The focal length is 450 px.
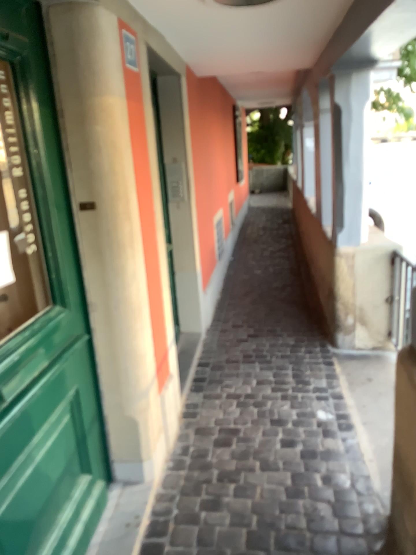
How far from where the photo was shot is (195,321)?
3697 mm

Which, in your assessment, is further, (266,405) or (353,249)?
(353,249)

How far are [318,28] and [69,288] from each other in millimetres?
1877

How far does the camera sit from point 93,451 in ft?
6.03

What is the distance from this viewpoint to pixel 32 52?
57.7 inches

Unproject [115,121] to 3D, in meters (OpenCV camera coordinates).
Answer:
(-0.35, -0.58, 1.71)

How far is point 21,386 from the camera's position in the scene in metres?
1.31

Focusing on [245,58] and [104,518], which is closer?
[104,518]

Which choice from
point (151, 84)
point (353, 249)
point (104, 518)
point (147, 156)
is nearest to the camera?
point (104, 518)

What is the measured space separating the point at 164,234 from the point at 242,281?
258 cm

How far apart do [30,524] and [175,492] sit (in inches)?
31.5

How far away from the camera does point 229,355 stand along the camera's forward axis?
3314 mm

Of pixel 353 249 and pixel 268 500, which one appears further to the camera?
pixel 353 249

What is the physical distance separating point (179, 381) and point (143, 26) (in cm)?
204

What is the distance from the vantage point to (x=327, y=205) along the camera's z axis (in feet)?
10.5

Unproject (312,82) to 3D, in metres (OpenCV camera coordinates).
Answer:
(0.87, -1.63, 3.81)

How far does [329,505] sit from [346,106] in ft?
7.51

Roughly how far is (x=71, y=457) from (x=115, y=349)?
435 millimetres

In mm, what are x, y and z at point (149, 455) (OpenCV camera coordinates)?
(-269, 812, 2047)

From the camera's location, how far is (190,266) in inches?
137

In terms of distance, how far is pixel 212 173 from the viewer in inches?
188

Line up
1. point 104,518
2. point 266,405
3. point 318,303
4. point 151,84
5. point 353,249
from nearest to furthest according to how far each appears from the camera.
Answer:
point 104,518, point 266,405, point 151,84, point 353,249, point 318,303

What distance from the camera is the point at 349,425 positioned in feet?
7.96
